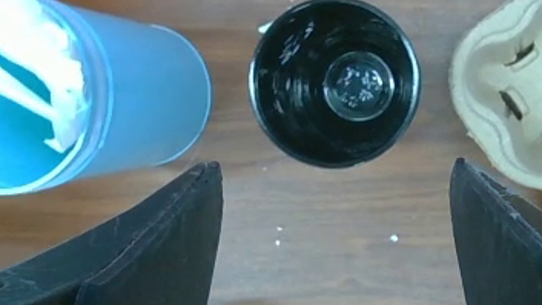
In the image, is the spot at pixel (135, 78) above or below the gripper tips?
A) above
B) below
A
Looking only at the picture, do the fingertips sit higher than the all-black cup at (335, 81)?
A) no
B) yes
A
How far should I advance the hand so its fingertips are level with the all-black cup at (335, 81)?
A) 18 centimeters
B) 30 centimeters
A
